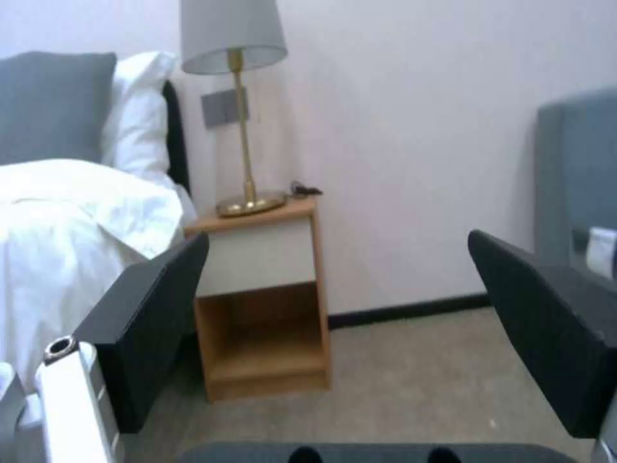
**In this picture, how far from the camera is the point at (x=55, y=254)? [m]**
0.525 m

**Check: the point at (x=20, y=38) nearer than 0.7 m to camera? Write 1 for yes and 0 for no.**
0

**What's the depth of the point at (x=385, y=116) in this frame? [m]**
1.171 m

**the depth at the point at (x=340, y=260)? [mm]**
1264 mm

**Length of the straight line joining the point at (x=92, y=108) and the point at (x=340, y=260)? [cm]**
90.1 cm

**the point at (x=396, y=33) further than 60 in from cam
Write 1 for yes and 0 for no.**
0

